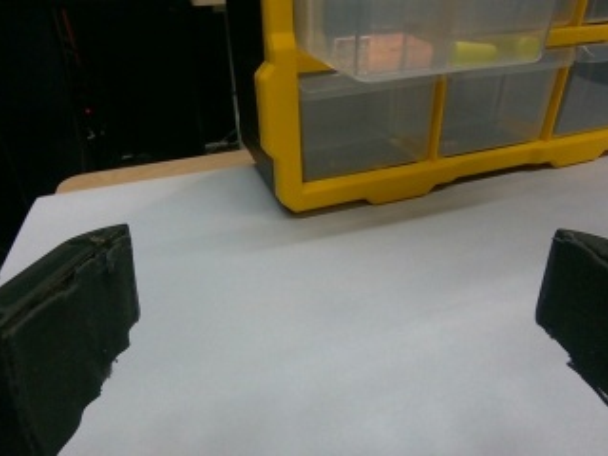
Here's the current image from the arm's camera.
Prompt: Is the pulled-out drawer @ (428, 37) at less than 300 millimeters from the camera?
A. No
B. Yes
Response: B. Yes

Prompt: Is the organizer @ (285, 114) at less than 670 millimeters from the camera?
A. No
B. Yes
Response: B. Yes

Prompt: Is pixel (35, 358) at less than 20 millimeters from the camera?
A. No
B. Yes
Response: A. No

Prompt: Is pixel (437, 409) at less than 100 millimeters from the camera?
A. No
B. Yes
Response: A. No

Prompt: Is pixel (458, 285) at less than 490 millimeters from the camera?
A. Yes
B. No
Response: A. Yes

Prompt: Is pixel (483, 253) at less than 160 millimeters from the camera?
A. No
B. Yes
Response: A. No

